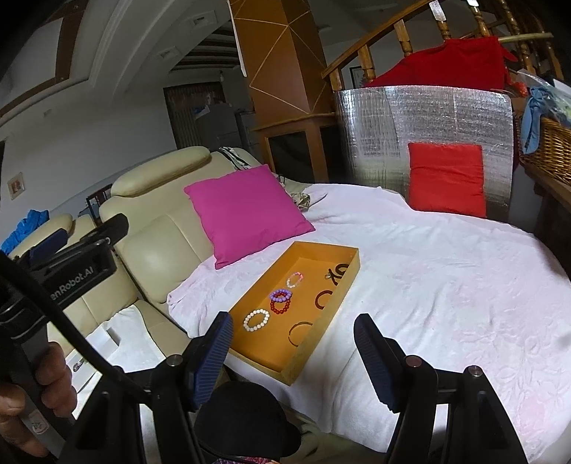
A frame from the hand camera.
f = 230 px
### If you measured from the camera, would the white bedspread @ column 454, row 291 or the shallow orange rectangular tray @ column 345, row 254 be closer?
The white bedspread.

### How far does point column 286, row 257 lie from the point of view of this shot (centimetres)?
Approximately 63.6 cm.

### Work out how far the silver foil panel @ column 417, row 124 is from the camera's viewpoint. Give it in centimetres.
That's 94.3 cm.

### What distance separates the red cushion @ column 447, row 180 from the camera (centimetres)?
84.5 cm or so.

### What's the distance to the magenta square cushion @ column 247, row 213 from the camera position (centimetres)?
That's 81.5 cm.

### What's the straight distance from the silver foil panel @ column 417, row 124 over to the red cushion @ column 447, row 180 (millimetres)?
339 mm or so.

